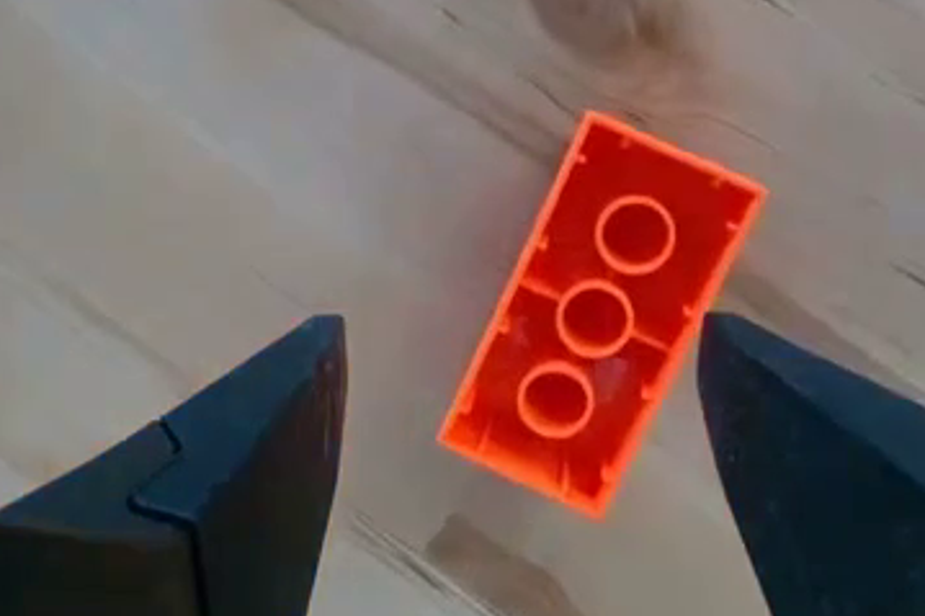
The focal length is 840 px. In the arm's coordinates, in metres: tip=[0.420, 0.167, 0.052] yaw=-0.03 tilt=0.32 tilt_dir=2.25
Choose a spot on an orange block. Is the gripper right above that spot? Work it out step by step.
Orange block: pixel (604, 313)
Going straight down, the gripper lands at: (555, 288)
Gap right in the picture ≈ 0.008 m
Gap up in the picture ≈ -0.005 m
Picture right, in the arm's axes = (cos(yaw), sin(yaw)) = (cos(-0.03), sin(-0.03)) = (1.000, -0.030)
Picture up, in the arm's axes = (-sin(yaw), cos(yaw)) = (0.030, 1.000)
Move = gap right * picture right + gap up * picture up = 0.008 * (1.000, -0.030) + (-0.005) * (0.030, 1.000) = (0.008, -0.005) m
Goal = tip + move = (0.420, 0.167) + (0.008, -0.005) = (0.428, 0.162) m
Distance to move = sqrt(0.008^2 + (-0.005)^2) = 0.009 m
Lined up (within 0.02 m)? 0.009 < 0.02, so yes
